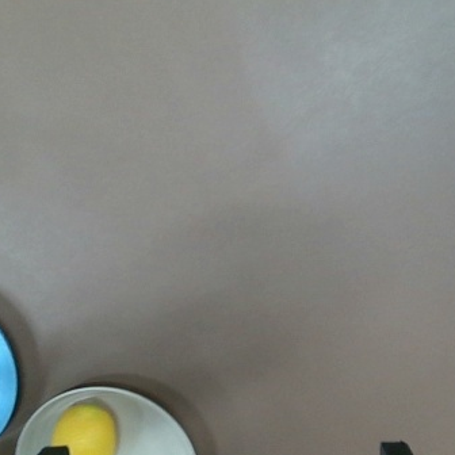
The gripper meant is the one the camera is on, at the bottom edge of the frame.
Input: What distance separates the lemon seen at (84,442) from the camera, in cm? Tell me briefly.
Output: About 50.8 centimetres.
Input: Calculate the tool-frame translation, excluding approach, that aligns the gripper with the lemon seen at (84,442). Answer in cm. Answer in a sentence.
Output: It's 15.9 centimetres to the left and 15.6 centimetres down in the gripper's frame.
